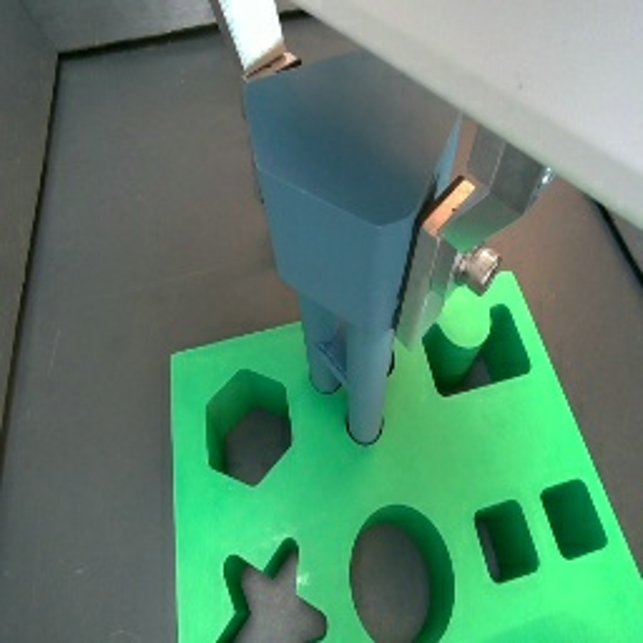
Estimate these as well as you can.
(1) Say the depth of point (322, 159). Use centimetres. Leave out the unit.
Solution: 12.4
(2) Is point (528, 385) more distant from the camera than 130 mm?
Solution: yes
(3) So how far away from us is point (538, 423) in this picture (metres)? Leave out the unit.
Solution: 0.226
